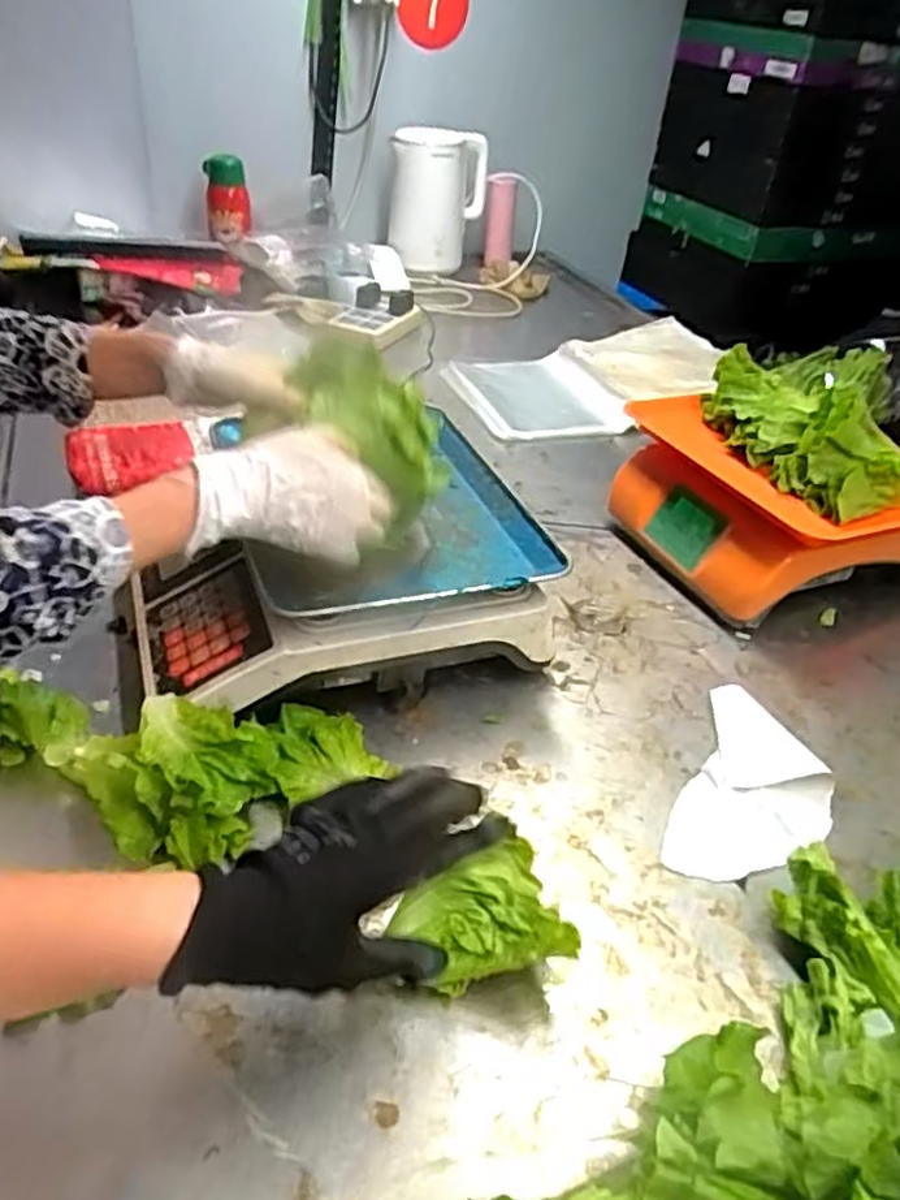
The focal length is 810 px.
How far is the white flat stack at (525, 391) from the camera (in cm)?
118.3
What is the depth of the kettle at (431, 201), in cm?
156.5
